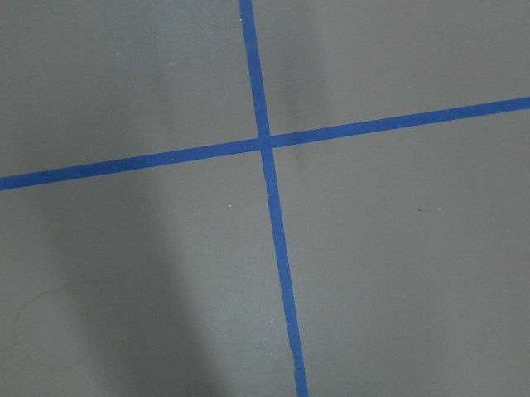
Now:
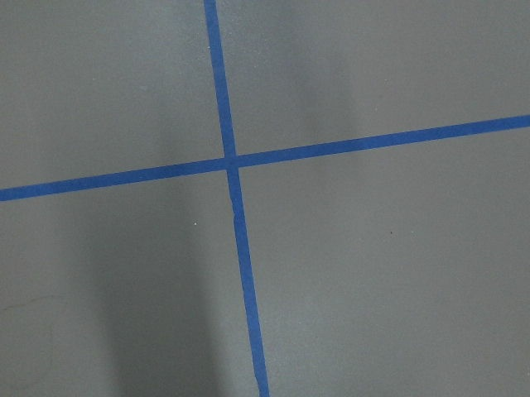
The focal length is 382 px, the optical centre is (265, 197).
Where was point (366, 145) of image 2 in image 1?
[399, 124]
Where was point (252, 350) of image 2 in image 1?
[287, 324]
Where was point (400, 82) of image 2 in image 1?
[435, 58]
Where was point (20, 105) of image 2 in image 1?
[37, 83]
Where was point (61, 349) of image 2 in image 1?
[100, 332]
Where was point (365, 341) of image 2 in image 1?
[392, 311]
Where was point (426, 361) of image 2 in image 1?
[447, 326]
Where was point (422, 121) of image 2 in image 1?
[454, 98]
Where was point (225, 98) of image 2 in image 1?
[259, 75]
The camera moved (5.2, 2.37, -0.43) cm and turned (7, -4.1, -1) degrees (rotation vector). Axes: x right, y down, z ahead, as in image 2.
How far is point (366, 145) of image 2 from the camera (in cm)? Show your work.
In image 1: (399, 124)
Lens distortion: small
With the camera's turn undone = (399, 124) rotated by (-7, 4.1, 1) degrees = (429, 173)
Shift in x = 429 - 366 = 63 px
Pixels from centre = 429 - 265 = 164 px
Depth = (focal length * move right - pixels from centre * move ahead) / shift = (382 * 5.2 - 164 * (-0.43)) / 63 = (1986.4 - (-70.52)) / 63 = 2056.92 / 63 = 32.6 cm
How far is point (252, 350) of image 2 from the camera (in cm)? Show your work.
In image 1: (287, 324)
Lens distortion: small
With the camera's turn undone = (287, 324) rotated by (-7, 4.1, 1) degrees = (314, 380)
Shift in x = 314 - 252 = 62 px
Pixels from centre = 314 - 265 = 49 px
Depth = (focal length * move right - pixels from centre * move ahead) / shift = (382 * 5.2 - 49 * (-0.43)) / 62 = (1986.4 - (-21.07)) / 62 = 2007.47 / 62 = 32.4 cm
